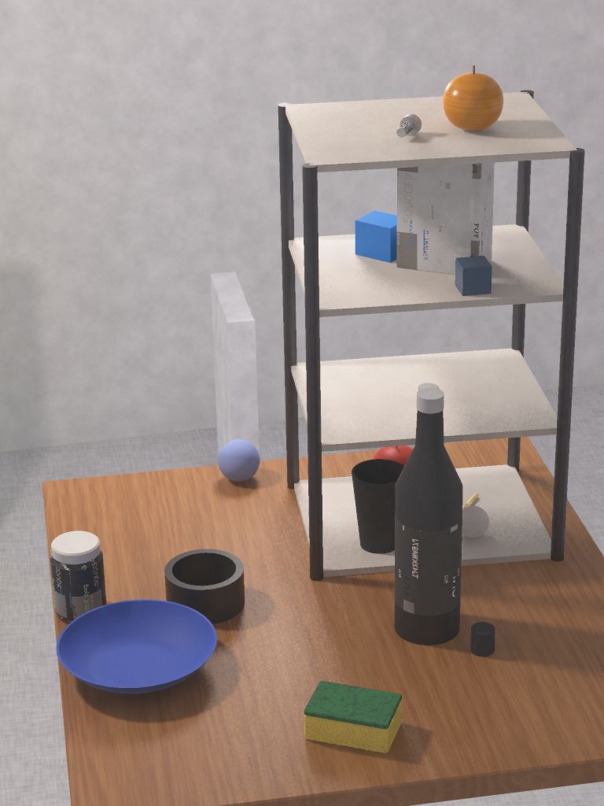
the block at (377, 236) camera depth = 2.18 metres.
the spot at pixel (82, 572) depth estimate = 2.09 metres.
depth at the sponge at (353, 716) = 1.88 metres.
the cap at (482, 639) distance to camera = 2.03 metres.
